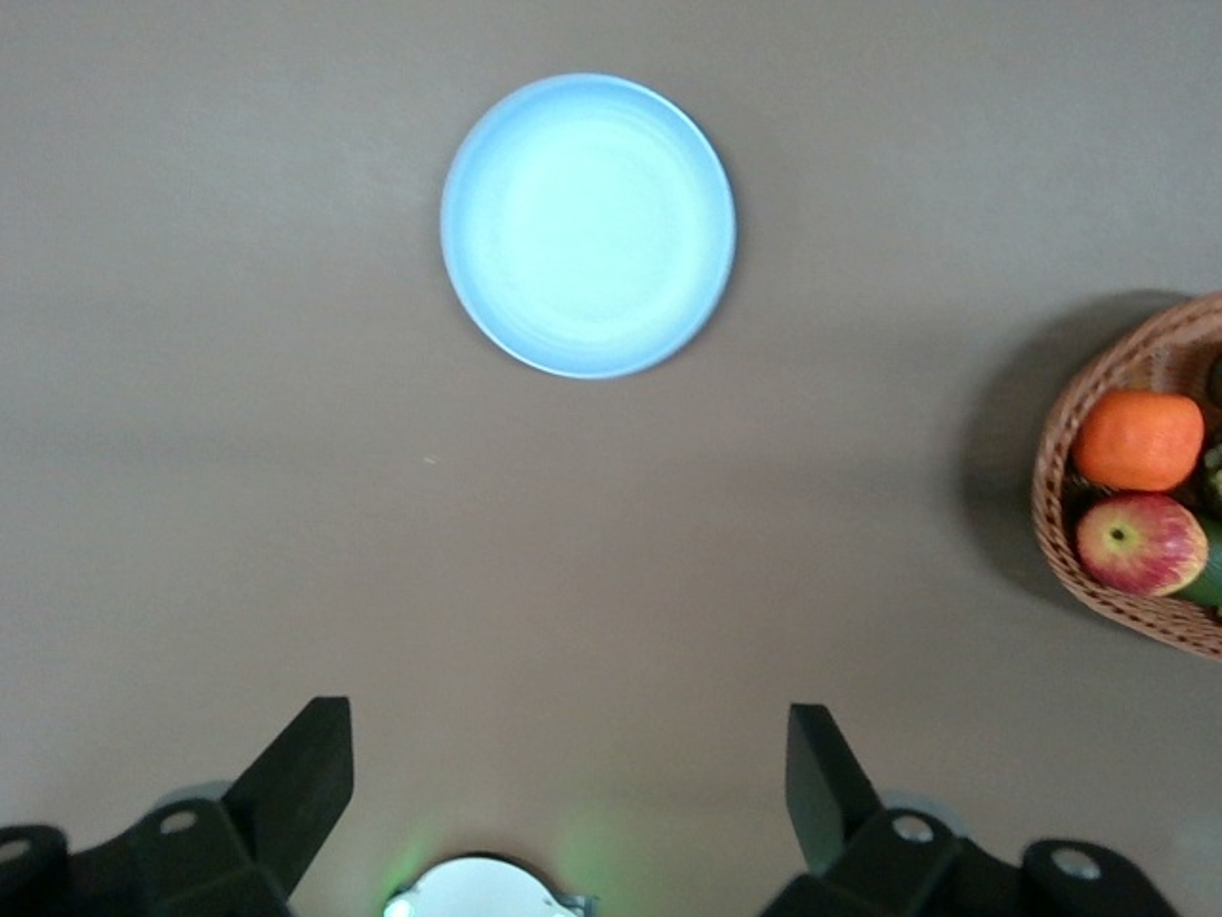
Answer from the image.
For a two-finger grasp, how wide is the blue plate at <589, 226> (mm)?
I'd say 205 mm.
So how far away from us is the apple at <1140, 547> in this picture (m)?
It's about 0.477 m away.
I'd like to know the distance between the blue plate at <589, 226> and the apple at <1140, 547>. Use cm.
My estimate is 42.6 cm.
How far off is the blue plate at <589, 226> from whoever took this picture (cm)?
Approximately 52.3 cm.
